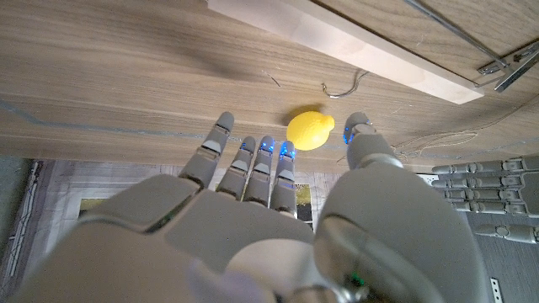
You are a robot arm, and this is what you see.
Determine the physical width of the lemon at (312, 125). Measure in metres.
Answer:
~0.067 m
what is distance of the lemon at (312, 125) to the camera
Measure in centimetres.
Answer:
~28.7 cm
